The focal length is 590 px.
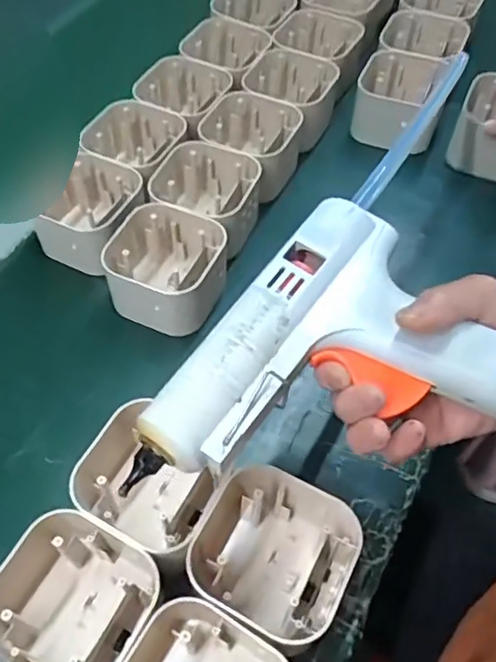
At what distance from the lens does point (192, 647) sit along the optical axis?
1.169 ft

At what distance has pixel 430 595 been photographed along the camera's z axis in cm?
59.0

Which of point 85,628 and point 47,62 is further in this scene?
point 47,62

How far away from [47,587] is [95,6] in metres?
0.76

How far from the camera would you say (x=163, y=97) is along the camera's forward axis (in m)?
0.63

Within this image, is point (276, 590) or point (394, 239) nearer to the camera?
point (394, 239)

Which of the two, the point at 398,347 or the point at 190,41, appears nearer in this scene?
the point at 398,347

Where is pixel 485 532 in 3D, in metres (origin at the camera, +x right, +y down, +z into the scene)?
(0.224, 0.191, 0.566)

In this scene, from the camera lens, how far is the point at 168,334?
49.6 cm

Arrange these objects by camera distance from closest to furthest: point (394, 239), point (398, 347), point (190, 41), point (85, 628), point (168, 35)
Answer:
point (398, 347) < point (394, 239) < point (85, 628) < point (190, 41) < point (168, 35)

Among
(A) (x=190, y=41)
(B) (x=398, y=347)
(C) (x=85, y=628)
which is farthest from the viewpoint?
(A) (x=190, y=41)

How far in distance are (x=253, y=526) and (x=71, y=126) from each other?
29.84 inches

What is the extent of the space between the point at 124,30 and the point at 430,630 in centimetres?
84.3

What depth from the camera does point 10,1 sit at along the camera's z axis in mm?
807

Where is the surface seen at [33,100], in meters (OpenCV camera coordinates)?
(-0.333, -0.356, 0.897)

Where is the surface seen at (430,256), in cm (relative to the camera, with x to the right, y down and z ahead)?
(17.4, -7.0, 57.5)

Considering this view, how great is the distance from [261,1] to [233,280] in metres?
0.39

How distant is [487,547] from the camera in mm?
568

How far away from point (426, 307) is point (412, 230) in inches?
12.30

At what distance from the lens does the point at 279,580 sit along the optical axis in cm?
38.6

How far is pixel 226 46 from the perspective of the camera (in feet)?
2.21

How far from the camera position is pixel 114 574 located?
0.38 meters
